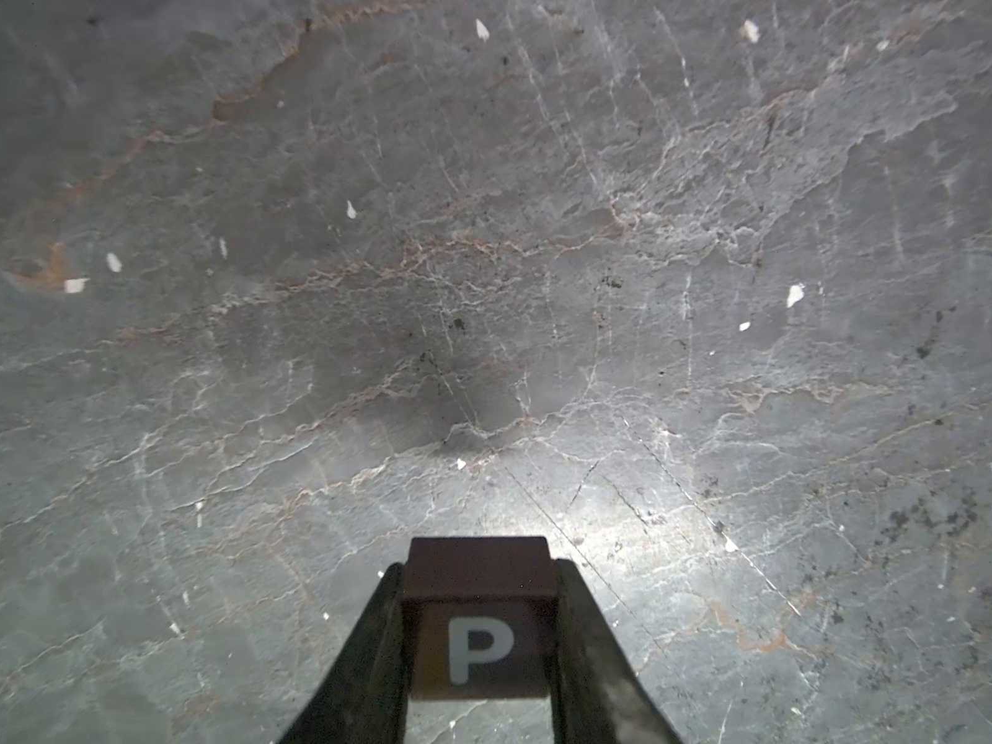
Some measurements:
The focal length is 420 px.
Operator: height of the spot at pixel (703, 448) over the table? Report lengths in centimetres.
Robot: Its height is 0.0 cm.
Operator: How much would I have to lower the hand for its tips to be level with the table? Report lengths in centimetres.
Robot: The tips are 3.8 cm up.
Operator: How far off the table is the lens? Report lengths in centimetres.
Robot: The camera is at 12.2 cm.
